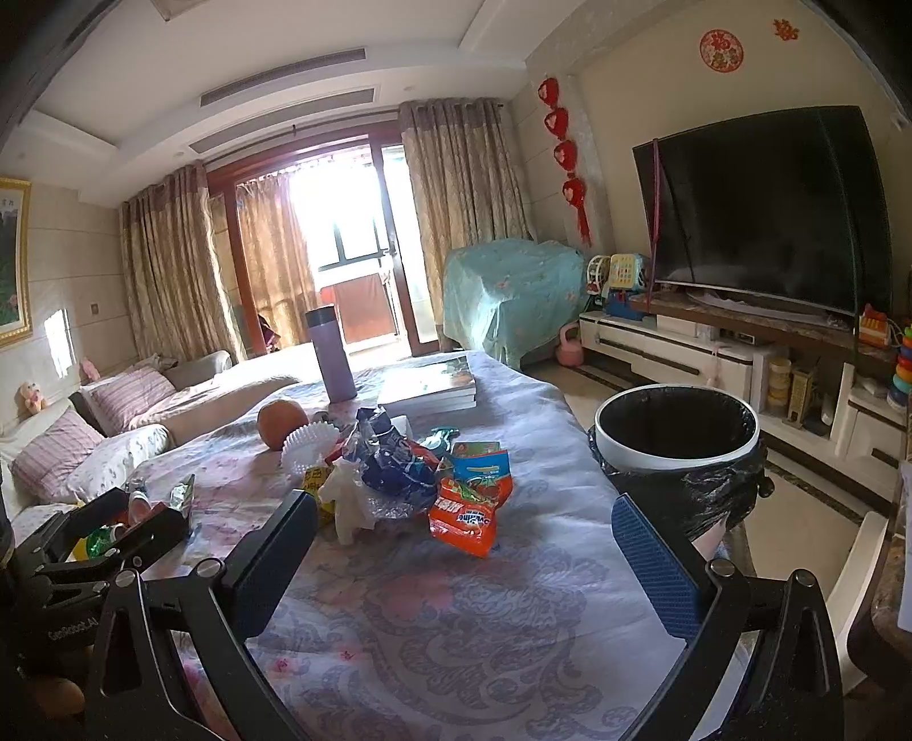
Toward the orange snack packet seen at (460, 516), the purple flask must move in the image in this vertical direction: down.
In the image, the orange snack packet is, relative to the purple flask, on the right.
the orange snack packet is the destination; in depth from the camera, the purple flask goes closer
